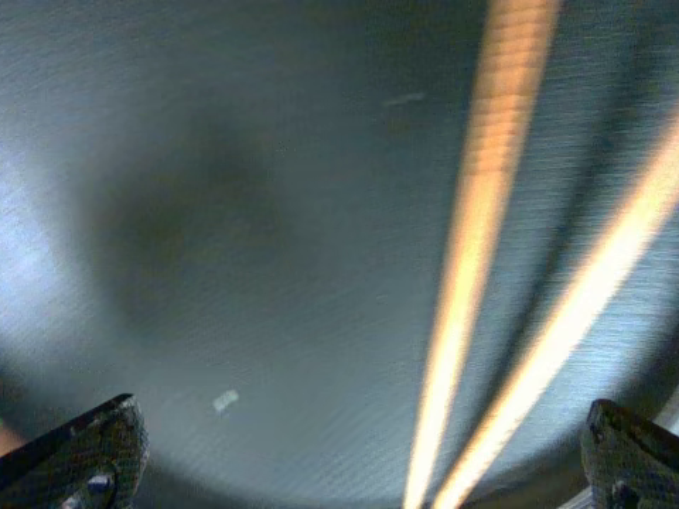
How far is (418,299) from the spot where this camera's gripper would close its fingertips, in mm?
89

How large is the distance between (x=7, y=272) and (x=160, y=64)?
0.143m

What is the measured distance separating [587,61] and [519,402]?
0.128 m

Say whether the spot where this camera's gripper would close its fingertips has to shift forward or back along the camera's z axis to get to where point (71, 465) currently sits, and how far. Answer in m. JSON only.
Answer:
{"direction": "back", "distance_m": 0.021}

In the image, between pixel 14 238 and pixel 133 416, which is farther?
pixel 14 238

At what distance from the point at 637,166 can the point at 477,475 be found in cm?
14.9

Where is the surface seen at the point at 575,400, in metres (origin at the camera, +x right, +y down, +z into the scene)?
(0.092, 0.058, 0.175)

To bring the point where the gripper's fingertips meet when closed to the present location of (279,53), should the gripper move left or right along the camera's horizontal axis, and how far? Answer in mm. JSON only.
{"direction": "left", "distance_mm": 24}

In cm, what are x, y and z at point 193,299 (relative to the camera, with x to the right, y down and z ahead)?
(-6.6, 2.0, 21.1)

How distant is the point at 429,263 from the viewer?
0.170m

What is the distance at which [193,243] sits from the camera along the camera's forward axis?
0.197 m

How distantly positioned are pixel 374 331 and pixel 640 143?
0.383 ft

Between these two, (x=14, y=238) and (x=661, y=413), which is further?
(x=14, y=238)

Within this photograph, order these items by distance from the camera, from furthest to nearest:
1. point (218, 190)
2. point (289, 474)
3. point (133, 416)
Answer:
point (289, 474)
point (218, 190)
point (133, 416)

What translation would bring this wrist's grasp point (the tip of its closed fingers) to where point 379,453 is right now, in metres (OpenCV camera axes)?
(0.015, 0.062, 0.126)

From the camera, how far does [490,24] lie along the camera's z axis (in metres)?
0.132

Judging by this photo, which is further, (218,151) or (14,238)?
(14,238)

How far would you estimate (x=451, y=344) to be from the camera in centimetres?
18.2

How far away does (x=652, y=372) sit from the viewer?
161 millimetres

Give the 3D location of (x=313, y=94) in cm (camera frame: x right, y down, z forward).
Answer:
(-0.9, -5.4, 15.6)

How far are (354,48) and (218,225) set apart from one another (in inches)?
3.46

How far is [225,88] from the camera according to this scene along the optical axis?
6.43 inches

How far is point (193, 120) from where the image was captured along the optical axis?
0.566 feet

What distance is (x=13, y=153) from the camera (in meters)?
0.201

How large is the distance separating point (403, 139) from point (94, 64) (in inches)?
4.71

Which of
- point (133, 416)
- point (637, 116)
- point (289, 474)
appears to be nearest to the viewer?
point (133, 416)

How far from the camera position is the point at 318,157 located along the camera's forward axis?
16.5cm
